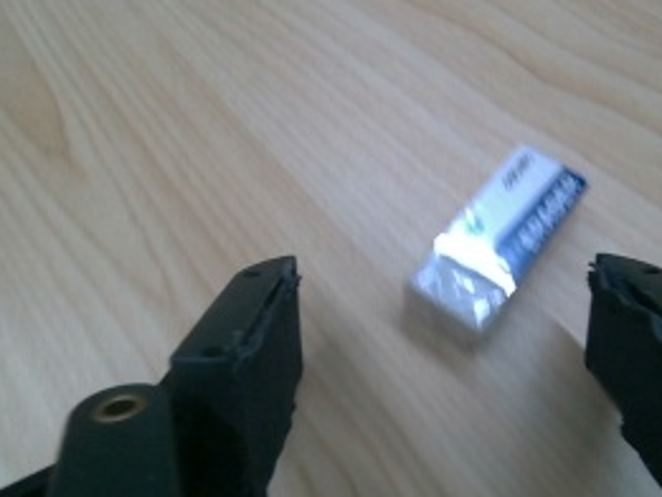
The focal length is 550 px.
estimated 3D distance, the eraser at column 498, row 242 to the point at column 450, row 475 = 4.4cm.
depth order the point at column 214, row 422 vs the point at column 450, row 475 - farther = The point at column 450, row 475.
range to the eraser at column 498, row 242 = 10.4cm.
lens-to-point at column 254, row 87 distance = 14.9cm.
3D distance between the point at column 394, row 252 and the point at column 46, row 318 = 7.3cm.
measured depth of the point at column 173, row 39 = 16.2cm.
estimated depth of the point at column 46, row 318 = 12.0cm.
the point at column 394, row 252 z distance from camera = 11.9cm.
